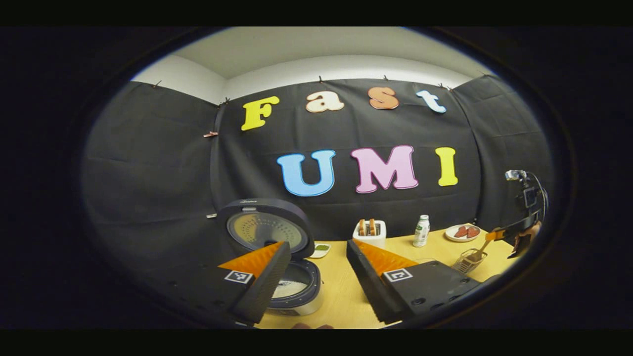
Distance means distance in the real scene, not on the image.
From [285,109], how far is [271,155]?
0.37 m

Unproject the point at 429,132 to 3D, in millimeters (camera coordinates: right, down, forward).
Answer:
(641, -313, 675)

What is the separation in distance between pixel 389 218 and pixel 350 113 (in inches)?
28.16

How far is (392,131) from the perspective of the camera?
0.77m

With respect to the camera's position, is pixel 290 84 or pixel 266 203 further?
pixel 290 84

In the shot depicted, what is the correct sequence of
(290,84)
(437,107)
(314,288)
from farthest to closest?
(290,84)
(437,107)
(314,288)

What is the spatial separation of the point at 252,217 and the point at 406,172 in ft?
2.50

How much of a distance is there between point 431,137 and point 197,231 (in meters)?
1.59

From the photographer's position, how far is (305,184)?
0.88 metres

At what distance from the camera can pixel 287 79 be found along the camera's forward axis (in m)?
0.98

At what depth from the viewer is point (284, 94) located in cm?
94.4

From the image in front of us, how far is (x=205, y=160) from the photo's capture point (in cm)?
92.6

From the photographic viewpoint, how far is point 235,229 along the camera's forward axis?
1.143 ft

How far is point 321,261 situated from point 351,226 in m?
0.30

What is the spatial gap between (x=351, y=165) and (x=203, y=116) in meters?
1.16

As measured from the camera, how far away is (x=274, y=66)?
1019mm

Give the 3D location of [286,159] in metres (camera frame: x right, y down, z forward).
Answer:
(-0.175, -0.145, 0.905)

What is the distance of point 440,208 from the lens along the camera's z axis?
0.64 meters

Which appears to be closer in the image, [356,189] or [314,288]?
[314,288]

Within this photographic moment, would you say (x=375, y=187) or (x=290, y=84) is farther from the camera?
(x=290, y=84)

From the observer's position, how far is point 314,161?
882mm

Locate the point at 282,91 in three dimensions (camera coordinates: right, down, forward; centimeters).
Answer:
(-24.3, -73.4, 94.9)

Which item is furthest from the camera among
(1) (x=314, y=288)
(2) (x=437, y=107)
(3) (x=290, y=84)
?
(3) (x=290, y=84)
